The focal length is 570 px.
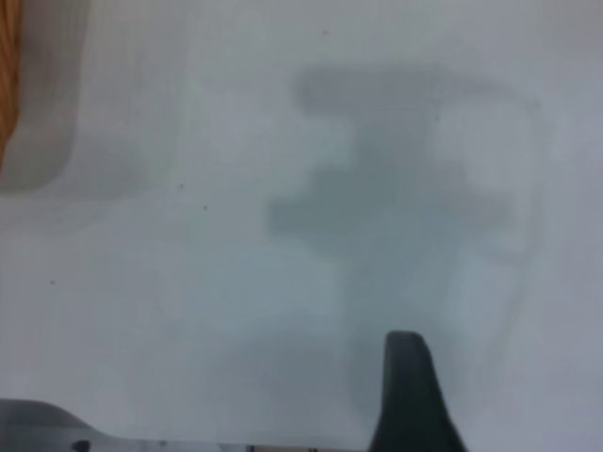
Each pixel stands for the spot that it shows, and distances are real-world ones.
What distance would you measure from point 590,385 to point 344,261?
0.198m

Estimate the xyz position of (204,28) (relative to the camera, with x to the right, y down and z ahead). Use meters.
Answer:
(-0.056, -0.123, 0.351)

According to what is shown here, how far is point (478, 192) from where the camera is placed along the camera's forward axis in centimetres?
37.8

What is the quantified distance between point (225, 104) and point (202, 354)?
0.168m

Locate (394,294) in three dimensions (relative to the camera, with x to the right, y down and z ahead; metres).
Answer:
(0.066, 0.043, 0.389)

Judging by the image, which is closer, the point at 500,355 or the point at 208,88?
the point at 208,88

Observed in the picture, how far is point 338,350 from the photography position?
395 mm

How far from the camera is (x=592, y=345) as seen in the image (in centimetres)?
40.2

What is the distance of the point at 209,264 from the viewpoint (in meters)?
0.379

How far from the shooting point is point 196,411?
1.307ft

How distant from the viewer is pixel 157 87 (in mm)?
356

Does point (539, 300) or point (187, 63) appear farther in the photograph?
point (539, 300)

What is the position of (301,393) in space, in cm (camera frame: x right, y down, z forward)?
(0.4, 11.3, 39.9)

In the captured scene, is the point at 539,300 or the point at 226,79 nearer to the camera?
the point at 226,79

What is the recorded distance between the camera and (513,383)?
405mm

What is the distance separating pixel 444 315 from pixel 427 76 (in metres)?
0.160

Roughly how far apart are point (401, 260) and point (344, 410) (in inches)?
4.49

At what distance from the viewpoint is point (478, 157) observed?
374mm

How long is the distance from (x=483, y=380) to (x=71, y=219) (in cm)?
29.9

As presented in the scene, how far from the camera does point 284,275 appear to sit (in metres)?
0.383

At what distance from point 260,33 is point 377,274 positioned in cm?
17.2
